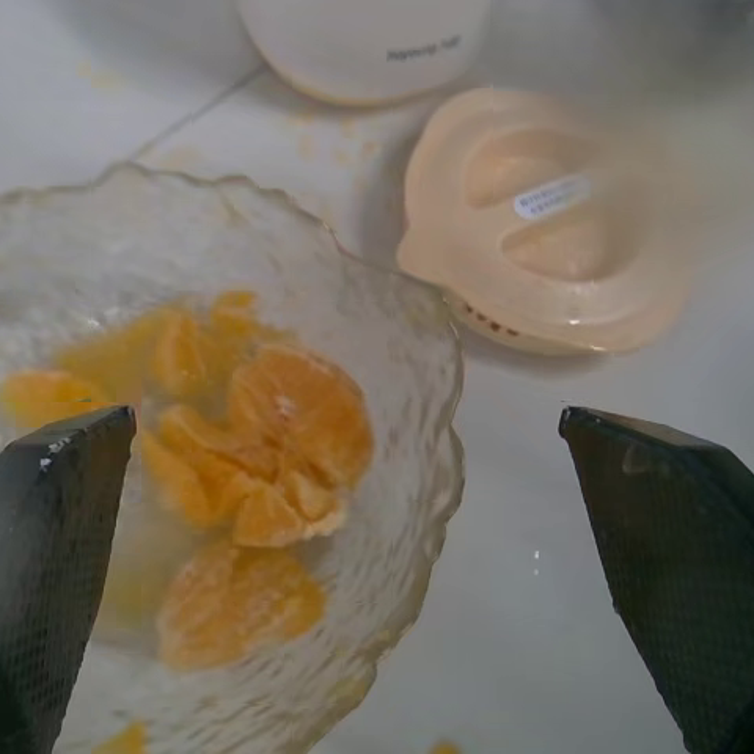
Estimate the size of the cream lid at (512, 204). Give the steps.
Physical span: about 12.6 cm
Endpoints: (417, 149), (681, 304)
Apparent span = sqrt((681 - 417)^2 + (304 - 149)^2) = 306 px
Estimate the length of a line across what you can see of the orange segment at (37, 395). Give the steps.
Physical span: about 2.9 cm
Endpoints: (0, 407), (86, 381)
Apparent span = sqrt((86 - 0)^2 + (407 - 381)^2) = 90 px
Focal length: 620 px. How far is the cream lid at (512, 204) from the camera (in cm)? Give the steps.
Distance = focal length * physical span / apparent span = 620 * 12.6 / 306 = 25.5 cm
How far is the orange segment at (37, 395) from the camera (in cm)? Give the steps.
Distance = focal length * physical span / apparent span = 620 * 2.9 / 90 = 20.0 cm
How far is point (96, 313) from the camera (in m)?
0.224
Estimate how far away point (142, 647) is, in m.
0.187
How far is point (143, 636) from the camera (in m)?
0.189
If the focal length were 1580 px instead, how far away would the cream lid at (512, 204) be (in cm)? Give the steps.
Distance = focal length * physical span / apparent span = 1580 * 12.6 / 306 = 65.1 cm
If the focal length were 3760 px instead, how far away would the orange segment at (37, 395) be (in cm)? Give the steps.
Distance = focal length * physical span / apparent span = 3760 * 2.9 / 90 = 121.2 cm
